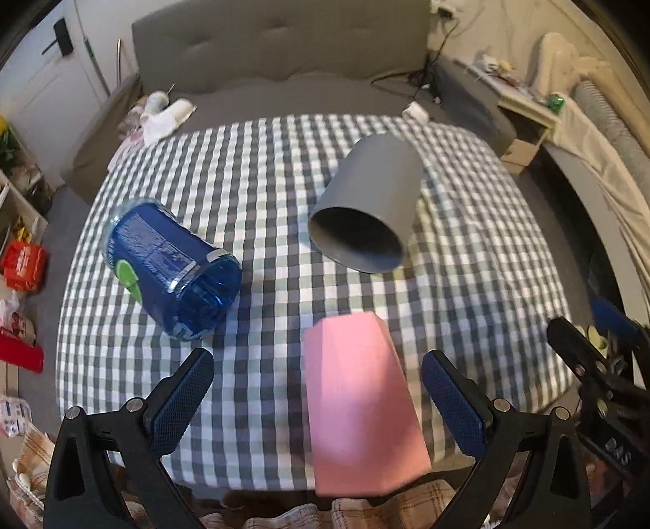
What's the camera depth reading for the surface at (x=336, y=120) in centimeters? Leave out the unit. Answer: 29.9
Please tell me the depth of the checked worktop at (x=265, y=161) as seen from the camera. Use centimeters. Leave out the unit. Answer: 25.8
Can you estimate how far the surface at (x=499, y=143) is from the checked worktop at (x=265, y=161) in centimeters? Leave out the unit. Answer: 71.6
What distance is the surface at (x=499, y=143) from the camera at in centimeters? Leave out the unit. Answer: 56.7
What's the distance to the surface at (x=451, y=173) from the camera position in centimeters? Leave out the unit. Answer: 26.8
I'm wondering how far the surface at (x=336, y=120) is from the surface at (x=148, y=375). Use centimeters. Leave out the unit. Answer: 35.3
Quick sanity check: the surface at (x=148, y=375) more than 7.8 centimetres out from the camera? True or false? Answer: True
